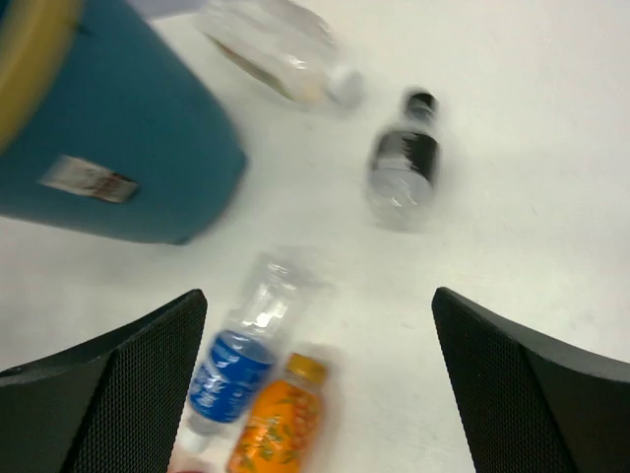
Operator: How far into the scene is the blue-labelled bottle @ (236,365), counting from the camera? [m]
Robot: 0.359 m
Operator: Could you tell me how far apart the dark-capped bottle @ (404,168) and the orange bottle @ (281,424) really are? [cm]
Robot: 24.5 cm
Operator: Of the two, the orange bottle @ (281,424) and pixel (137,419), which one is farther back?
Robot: the orange bottle @ (281,424)
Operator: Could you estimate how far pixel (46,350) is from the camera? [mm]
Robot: 524 mm
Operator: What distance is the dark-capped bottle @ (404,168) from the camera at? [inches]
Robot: 13.5 in
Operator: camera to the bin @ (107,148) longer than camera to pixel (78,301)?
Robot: no
